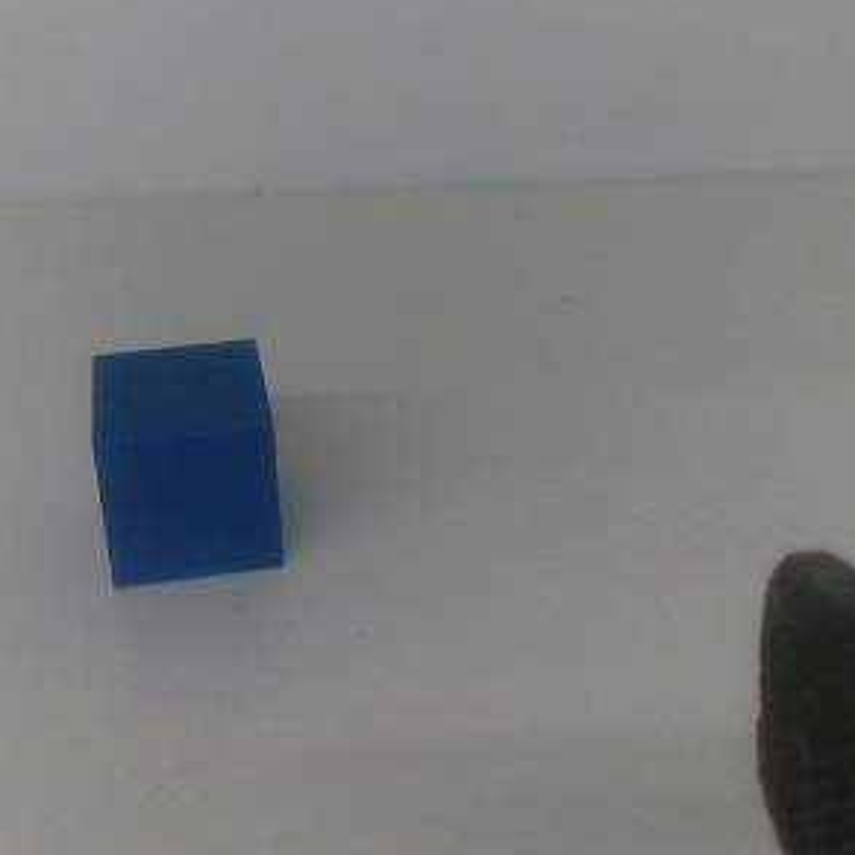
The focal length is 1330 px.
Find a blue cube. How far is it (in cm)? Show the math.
Pixel: (186, 459)
Endpoints: (174, 349), (198, 577)
Size in pixels = sqrt((198 - 174)^2 + (577 - 349)^2) = 229 px
True size ≈ 6.7 cm
Distance from the camera = focal length * true size / size in pixels = 1330 * 6.7 / 229 = 38.9 cm
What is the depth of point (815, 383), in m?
0.47
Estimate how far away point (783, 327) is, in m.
0.50
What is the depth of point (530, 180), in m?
0.63
